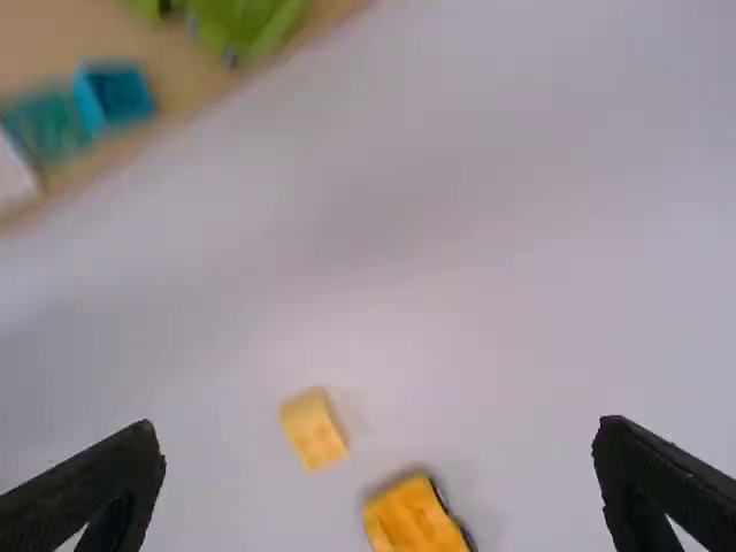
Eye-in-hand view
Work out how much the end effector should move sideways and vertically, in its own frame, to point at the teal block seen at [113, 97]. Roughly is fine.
15 cm left, then 5 cm up
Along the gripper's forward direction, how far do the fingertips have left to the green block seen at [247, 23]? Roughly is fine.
About 23 cm
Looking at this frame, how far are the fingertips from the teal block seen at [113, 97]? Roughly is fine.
About 26 cm
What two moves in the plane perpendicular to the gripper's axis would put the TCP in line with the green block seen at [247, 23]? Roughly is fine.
8 cm left, then 9 cm up
